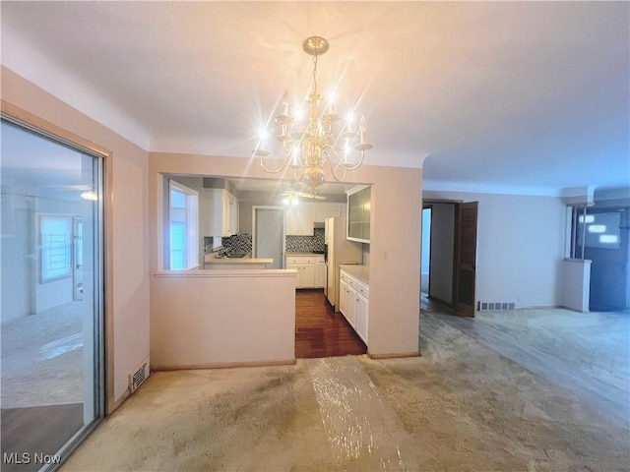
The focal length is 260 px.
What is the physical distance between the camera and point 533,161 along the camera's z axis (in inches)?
131

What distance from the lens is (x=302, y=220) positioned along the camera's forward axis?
21.2 feet

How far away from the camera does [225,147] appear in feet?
9.04

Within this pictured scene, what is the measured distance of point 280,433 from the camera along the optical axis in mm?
1908

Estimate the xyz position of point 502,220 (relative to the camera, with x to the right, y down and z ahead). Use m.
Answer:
(3.61, -0.29, 5.08)

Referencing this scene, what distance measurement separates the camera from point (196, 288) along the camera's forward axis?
279cm

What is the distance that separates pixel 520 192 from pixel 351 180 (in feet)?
13.6

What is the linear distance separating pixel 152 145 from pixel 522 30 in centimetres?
294

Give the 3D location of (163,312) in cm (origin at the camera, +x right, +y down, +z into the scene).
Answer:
(-157, 79, 274)

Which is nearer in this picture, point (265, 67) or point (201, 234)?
point (265, 67)

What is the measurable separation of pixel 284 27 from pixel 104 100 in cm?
155

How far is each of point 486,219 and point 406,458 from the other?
182 inches

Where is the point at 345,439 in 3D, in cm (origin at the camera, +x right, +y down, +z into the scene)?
(21, 143, 186)

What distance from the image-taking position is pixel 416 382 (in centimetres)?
259

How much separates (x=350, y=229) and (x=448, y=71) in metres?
3.26

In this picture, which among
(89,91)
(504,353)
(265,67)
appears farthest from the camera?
(504,353)

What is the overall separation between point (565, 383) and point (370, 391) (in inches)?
77.5

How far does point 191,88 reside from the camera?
174 centimetres

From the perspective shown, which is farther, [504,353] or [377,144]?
[504,353]

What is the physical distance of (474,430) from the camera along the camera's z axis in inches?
77.1

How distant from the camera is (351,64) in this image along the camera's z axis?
1441mm

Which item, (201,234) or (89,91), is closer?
(89,91)

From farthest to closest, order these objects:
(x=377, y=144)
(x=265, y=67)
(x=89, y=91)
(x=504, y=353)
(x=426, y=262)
(x=426, y=262) > (x=504, y=353) > (x=377, y=144) > (x=89, y=91) > (x=265, y=67)
